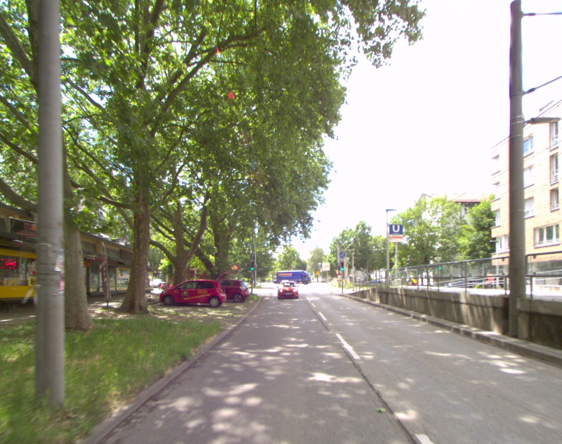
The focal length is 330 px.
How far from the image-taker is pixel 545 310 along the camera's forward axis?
19.0 feet

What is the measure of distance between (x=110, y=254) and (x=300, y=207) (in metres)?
15.0

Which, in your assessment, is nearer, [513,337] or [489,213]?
[513,337]

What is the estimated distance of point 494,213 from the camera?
1459 inches

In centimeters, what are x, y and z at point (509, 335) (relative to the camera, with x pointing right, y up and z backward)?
(504, -248, -680)

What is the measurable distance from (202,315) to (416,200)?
46.6 meters

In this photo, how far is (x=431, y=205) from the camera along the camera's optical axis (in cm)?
5459

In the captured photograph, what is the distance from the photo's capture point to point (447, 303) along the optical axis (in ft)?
31.6

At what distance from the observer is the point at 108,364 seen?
5.29 metres

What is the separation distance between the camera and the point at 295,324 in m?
11.6

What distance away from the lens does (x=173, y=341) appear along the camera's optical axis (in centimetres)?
741

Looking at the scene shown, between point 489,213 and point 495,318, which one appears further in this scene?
point 489,213

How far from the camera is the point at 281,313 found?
15.7m

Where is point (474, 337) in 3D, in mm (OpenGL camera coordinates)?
(4622, -2728, -7402)

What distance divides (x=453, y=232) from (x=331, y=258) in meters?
30.8

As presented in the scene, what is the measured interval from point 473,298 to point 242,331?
23.1 ft

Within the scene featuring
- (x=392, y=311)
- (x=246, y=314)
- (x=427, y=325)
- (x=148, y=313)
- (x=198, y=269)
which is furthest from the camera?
(x=198, y=269)

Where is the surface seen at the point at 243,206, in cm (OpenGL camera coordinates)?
(-235, 89, -2183)

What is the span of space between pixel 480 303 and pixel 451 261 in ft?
160

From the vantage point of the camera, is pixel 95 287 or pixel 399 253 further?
pixel 399 253

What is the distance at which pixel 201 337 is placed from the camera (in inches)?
298

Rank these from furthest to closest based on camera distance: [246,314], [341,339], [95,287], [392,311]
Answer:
[95,287], [246,314], [392,311], [341,339]

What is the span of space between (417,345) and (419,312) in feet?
16.0
